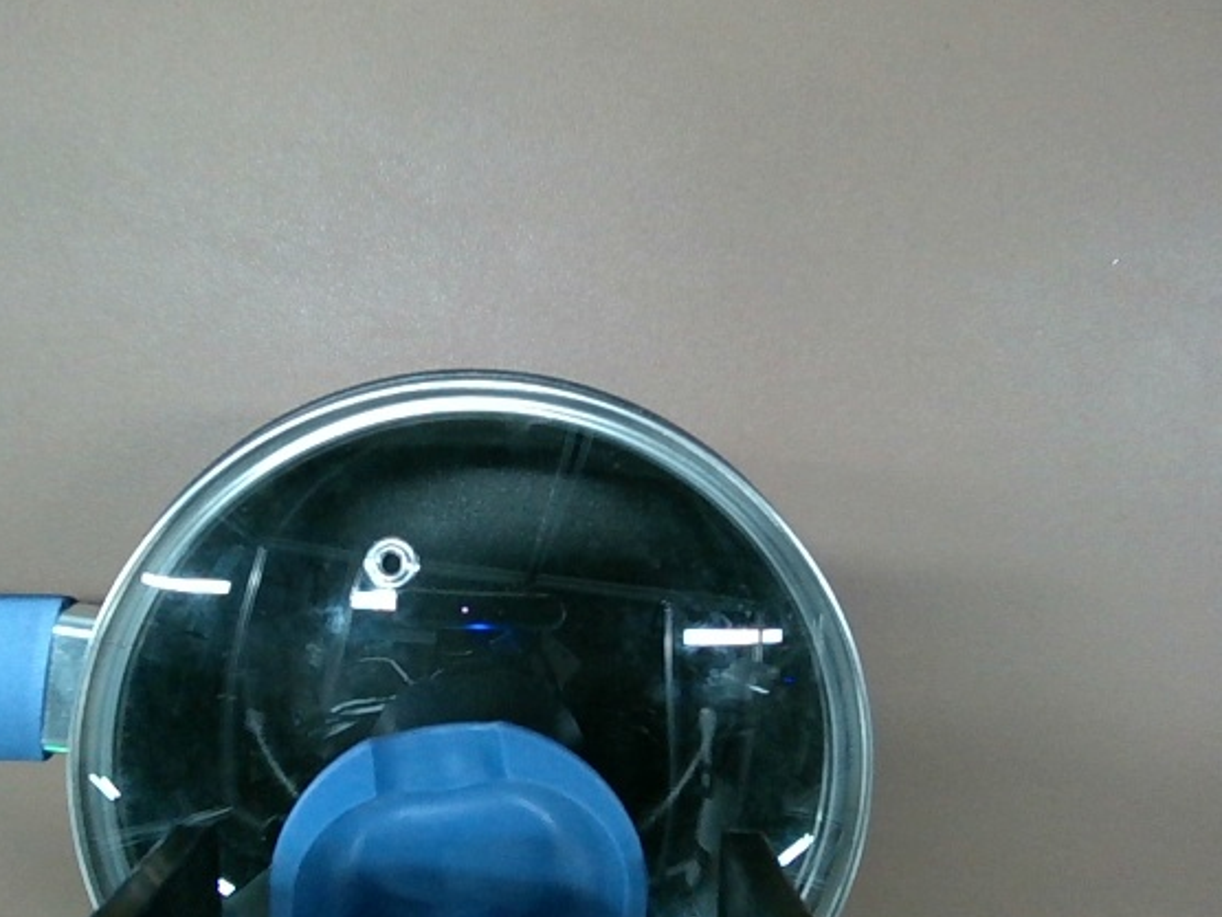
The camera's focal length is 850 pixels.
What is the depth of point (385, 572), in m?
0.181
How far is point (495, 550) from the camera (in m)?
0.180
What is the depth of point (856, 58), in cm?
25.4
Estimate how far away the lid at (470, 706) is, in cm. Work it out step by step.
Actual size ≈ 16.9 cm
Edge pixels: (82, 706), (864, 706)
Size in pixels = 864 - 82 = 782 px
Depth = focal length * actual size / size in pixels = 850 * 16.9 / 782 = 18.4 cm
